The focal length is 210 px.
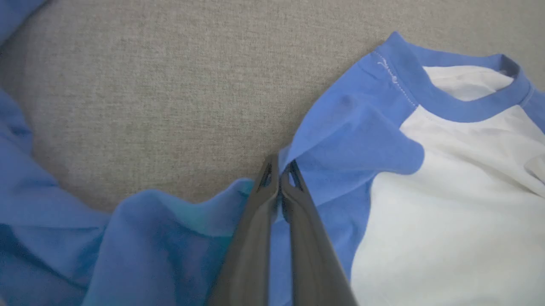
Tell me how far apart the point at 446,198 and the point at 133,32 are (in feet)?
0.749

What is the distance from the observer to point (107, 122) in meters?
0.107

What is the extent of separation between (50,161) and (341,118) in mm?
151

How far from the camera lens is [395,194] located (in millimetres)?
134

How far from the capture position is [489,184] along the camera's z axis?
0.490 ft

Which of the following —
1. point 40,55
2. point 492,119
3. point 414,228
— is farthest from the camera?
point 492,119

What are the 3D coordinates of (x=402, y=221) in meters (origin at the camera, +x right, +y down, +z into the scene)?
(0.086, 0.050, 0.134)

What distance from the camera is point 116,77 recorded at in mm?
111

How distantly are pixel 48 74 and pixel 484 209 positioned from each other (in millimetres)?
294

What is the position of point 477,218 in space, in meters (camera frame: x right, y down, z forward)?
(0.151, 0.054, 0.146)

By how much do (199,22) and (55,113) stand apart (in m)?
0.092

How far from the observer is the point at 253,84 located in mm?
126

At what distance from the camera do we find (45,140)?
9.9 cm

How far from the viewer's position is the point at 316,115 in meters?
0.116

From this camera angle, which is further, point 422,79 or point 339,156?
point 422,79

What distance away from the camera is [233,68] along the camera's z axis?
0.125 meters

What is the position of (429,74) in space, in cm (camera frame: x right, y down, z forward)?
(11.6, -5.2, 15.0)

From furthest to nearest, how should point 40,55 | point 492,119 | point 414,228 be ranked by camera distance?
point 492,119 > point 414,228 > point 40,55

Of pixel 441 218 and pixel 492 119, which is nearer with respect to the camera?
pixel 441 218

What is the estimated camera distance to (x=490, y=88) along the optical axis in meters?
0.162

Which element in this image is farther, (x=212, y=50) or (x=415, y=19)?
(x=415, y=19)

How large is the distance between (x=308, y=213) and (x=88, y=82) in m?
0.130

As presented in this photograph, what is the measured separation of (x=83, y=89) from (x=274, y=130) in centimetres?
10.5
